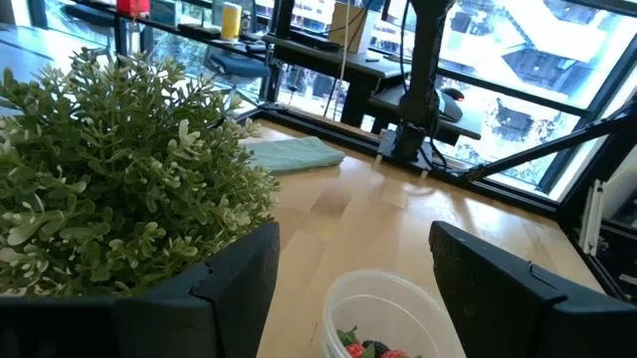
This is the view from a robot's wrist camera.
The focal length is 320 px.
Tell me how far the end effector's fingertips are from the plant @ (133, 189). Give it in cm. Number only.

12.9

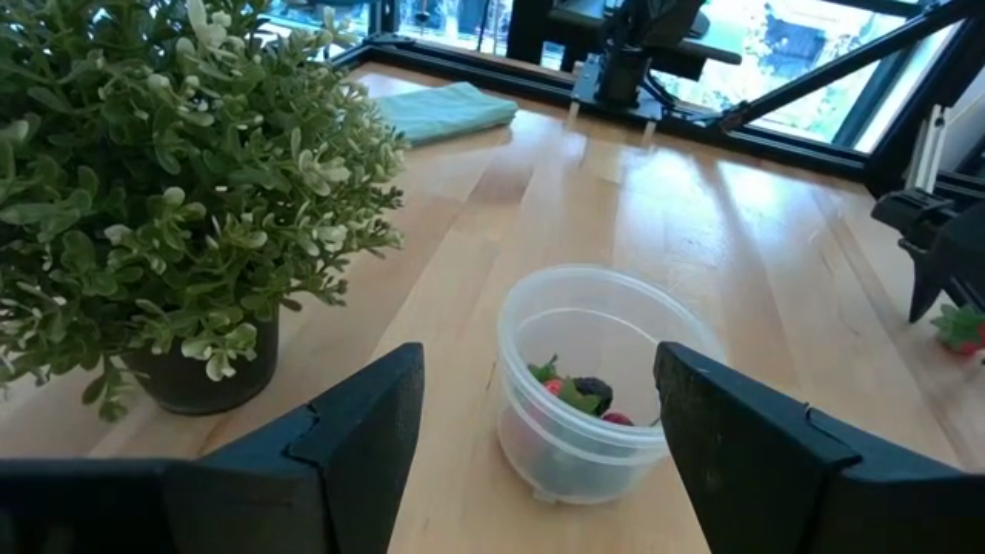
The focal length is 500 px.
Tell me how far the end effector's fingertips are from the plant @ (200, 156). Give it in cm. Number only.

12.6

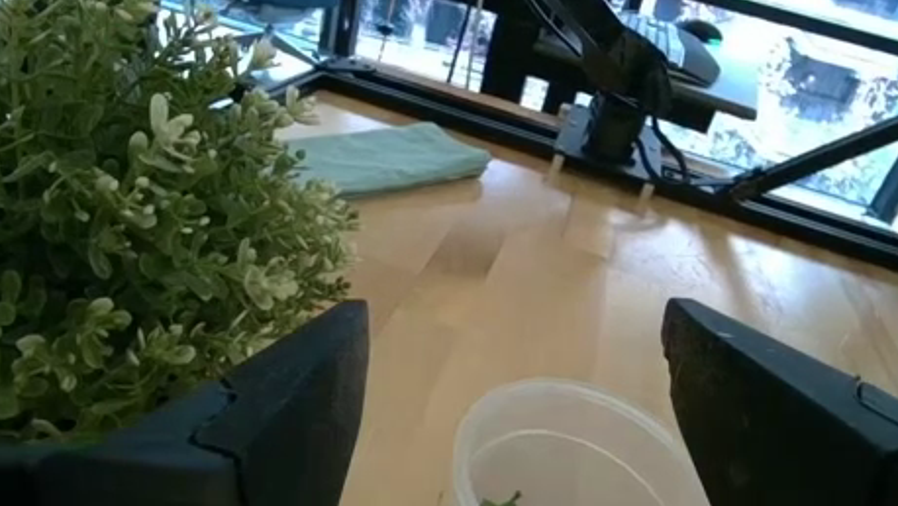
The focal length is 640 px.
Tell me how far the end effector's fingertips are from the plant @ (85, 238). Give it in cm. Number only.

13.0

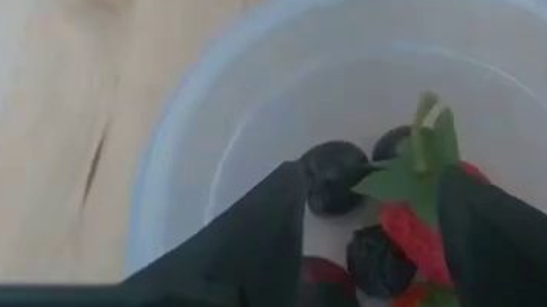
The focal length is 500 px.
Tell me how far the end effector's fingertips are from the dark berry @ (382, 268). Give it in cm. Number only.

3.5

